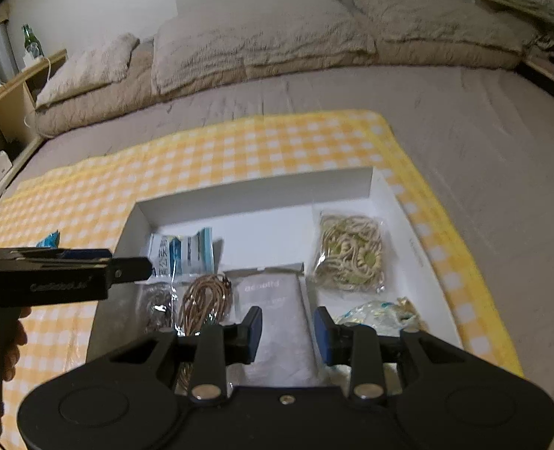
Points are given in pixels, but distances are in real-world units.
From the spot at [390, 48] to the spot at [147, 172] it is 79.8 centimetres.
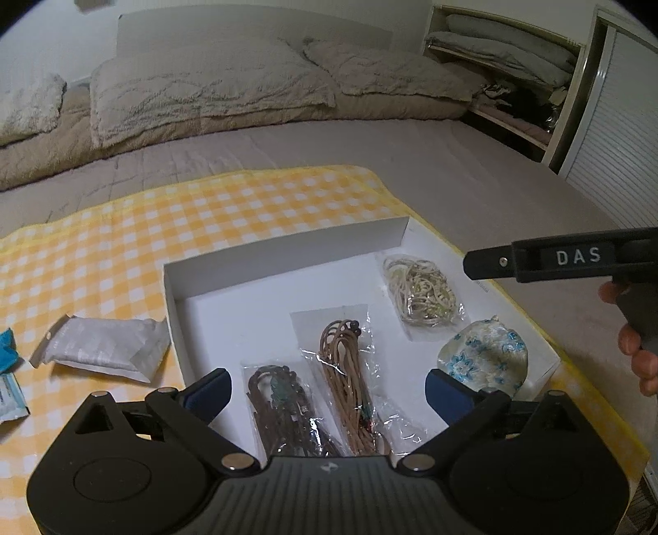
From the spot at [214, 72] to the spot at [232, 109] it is 14.7 centimetres.
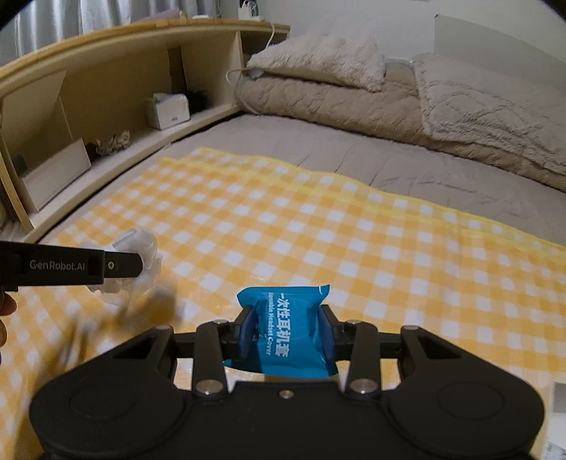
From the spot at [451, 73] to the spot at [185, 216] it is 75.5 centimetres.
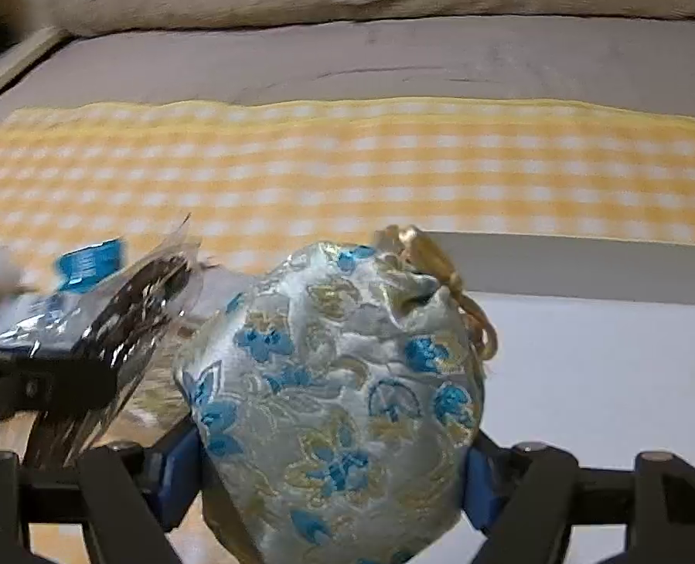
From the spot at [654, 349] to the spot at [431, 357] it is 28.1 centimetres.
